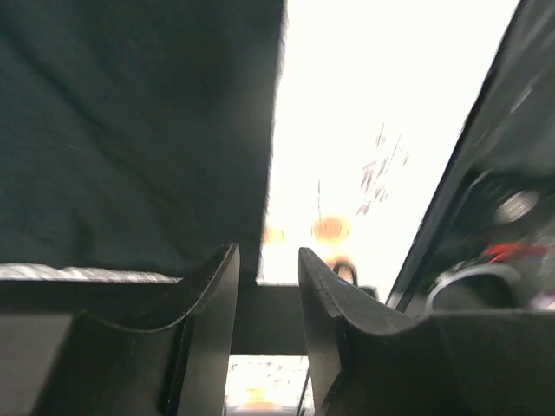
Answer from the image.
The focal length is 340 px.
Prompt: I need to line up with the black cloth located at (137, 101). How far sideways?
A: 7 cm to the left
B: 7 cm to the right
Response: A

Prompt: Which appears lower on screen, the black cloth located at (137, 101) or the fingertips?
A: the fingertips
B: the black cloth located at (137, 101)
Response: A

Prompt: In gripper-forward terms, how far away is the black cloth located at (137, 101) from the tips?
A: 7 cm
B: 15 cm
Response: A

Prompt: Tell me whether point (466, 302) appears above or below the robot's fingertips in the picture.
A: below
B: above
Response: A

